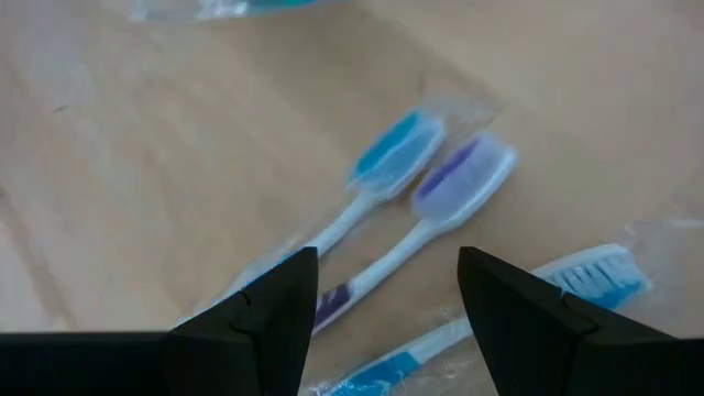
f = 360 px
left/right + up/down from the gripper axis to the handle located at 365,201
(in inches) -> 0.3 inches left and 0.4 inches up
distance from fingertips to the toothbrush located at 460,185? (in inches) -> approximately 1.3 inches
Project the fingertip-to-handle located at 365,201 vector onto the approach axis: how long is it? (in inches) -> approximately 0.8 inches
